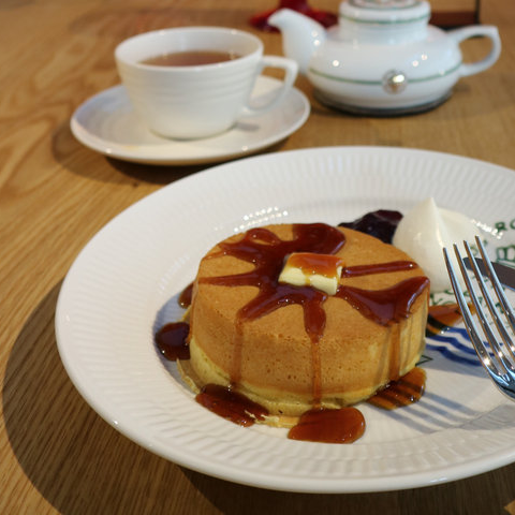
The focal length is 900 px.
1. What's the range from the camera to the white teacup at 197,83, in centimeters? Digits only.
56.6
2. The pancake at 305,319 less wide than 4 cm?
no
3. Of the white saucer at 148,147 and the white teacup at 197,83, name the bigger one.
white saucer
